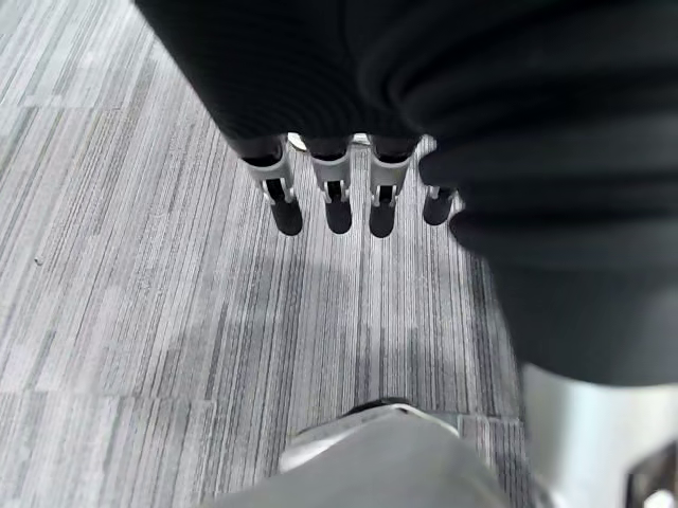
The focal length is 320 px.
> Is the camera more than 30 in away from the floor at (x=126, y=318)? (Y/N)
N
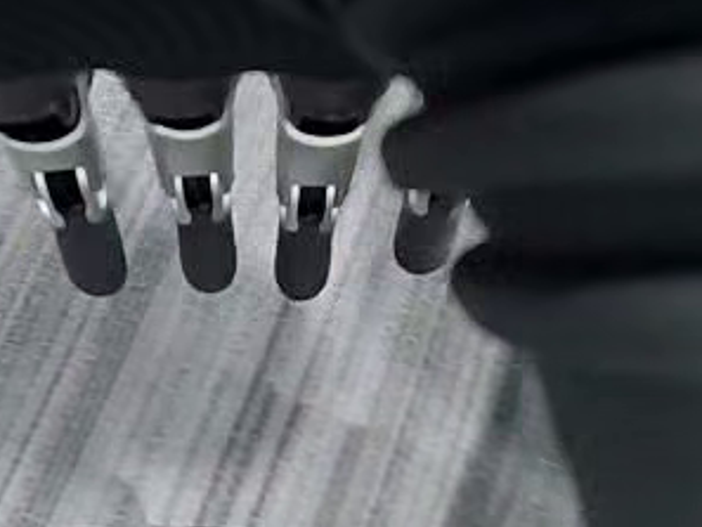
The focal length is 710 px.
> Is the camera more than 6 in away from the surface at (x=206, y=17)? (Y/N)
N
